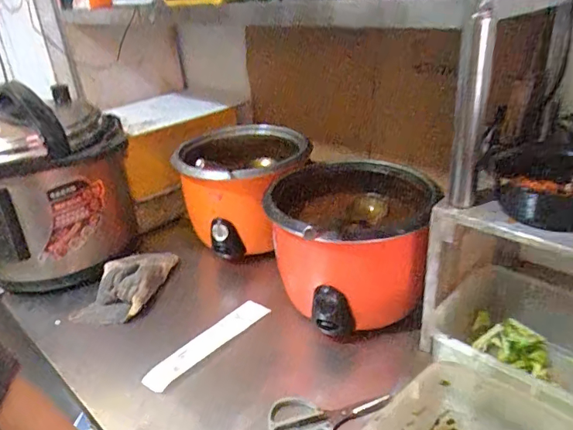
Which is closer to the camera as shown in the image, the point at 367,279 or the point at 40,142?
the point at 367,279

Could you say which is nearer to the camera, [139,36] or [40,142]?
[40,142]

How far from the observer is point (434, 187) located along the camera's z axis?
74.9 cm

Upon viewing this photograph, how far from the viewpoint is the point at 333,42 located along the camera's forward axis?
31.02 inches

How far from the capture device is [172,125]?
43.31 inches

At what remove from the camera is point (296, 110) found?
113.5 centimetres

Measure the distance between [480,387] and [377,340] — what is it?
0.201 metres

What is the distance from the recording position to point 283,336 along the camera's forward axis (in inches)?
31.44

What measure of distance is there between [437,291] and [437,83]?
0.309 metres

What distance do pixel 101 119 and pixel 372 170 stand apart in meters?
0.645

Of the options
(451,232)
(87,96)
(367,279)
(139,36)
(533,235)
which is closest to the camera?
(533,235)

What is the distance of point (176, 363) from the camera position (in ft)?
2.381

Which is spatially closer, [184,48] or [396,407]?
[396,407]

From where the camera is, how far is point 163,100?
1.102 metres

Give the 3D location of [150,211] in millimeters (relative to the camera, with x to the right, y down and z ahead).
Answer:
(-317, -8, 1099)

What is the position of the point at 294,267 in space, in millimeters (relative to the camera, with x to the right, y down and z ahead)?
(13, 83, 741)

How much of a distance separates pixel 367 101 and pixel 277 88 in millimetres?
328

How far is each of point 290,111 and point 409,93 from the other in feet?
1.455

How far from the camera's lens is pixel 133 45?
1081mm

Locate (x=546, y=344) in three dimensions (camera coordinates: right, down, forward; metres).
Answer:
(0.372, 0.186, 0.674)

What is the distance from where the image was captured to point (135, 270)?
89.0cm

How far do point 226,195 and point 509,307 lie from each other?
513mm

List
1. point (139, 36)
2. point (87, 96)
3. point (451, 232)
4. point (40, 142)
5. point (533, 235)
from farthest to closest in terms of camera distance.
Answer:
1. point (87, 96)
2. point (139, 36)
3. point (40, 142)
4. point (451, 232)
5. point (533, 235)
